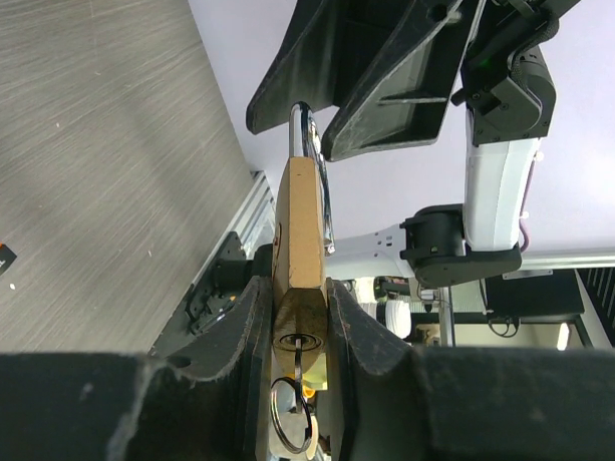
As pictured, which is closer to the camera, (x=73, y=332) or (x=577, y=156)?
(x=73, y=332)

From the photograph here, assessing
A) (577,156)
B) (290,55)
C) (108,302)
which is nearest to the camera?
(290,55)

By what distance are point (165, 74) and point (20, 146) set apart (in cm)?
27.7

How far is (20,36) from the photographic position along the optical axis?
0.384 meters

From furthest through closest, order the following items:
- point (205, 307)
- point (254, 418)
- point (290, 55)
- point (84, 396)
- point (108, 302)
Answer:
point (205, 307), point (108, 302), point (290, 55), point (254, 418), point (84, 396)

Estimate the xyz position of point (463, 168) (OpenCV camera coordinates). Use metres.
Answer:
(0.316, -0.126, 0.797)

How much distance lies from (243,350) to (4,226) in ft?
1.272

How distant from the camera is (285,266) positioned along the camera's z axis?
11.6 centimetres

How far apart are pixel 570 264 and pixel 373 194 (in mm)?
463

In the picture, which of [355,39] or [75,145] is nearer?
[355,39]

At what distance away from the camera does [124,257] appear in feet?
1.618

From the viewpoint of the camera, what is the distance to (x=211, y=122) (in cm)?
71.3

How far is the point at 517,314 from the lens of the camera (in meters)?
0.955

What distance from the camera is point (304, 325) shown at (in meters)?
0.120

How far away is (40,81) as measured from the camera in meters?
0.401

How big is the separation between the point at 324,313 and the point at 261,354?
1.17 inches

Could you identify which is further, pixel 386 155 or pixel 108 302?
pixel 386 155

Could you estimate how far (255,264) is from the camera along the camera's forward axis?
0.643 meters

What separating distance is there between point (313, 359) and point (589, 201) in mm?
869

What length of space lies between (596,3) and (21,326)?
85.9 centimetres

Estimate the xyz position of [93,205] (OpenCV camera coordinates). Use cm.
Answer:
(-24.8, -2.9, 45.4)

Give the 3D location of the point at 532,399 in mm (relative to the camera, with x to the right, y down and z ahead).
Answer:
(18, 14, 32)

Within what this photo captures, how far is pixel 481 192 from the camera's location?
1.395 feet
